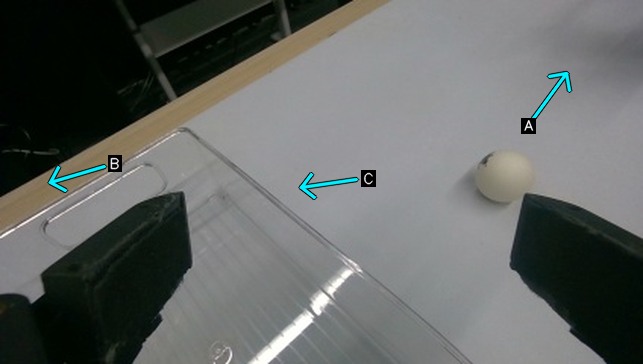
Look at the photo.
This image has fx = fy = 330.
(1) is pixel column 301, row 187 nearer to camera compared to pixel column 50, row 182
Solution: yes
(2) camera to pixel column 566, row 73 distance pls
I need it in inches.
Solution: 14.1 inches
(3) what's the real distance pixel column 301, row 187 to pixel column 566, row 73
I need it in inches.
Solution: 12.6 inches
